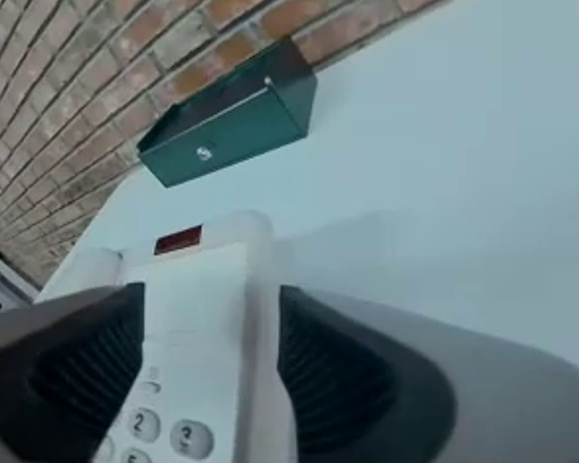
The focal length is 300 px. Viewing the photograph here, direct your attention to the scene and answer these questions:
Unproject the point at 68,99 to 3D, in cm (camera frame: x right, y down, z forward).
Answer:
(-46.8, -26.3, 47.9)

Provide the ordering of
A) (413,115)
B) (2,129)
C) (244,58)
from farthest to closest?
(2,129) → (244,58) → (413,115)

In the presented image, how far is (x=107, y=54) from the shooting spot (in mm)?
401

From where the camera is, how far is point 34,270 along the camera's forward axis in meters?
1.278

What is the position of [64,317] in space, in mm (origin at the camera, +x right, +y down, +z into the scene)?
(-54, 25, 64)

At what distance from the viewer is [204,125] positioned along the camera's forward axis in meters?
0.318

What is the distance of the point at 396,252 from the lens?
0.189 metres

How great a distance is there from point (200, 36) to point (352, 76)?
0.794ft

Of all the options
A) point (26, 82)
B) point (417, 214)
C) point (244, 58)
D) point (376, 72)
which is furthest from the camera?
point (26, 82)

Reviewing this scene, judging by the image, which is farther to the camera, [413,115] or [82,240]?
[82,240]

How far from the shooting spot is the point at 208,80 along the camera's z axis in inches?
17.19

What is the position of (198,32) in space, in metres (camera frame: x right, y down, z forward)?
(-0.128, -0.301, 0.374)

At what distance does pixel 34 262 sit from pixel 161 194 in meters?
1.331

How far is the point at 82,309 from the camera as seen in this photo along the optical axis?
2.76 inches

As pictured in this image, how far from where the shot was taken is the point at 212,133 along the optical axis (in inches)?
12.76

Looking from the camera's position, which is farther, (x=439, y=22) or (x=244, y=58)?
(x=244, y=58)

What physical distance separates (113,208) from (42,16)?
0.416 m

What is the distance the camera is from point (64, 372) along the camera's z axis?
0.193ft

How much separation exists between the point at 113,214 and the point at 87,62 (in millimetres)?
305

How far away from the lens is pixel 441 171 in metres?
0.203

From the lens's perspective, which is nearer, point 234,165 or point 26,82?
point 234,165

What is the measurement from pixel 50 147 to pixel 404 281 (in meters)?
0.821

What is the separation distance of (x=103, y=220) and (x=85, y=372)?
0.526m
